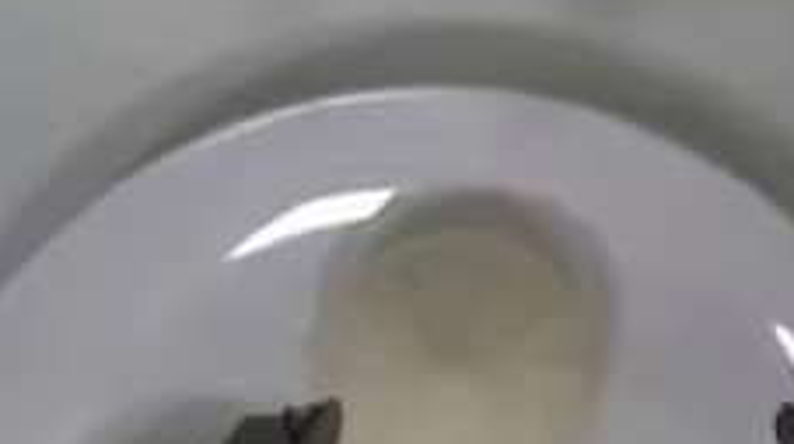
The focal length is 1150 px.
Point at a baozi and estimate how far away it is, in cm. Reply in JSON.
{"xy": [463, 319], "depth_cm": 34.5}
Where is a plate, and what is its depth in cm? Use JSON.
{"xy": [47, 417], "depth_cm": 32.5}
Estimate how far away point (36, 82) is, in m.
0.349
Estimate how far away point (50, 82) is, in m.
0.349
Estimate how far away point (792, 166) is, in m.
0.363
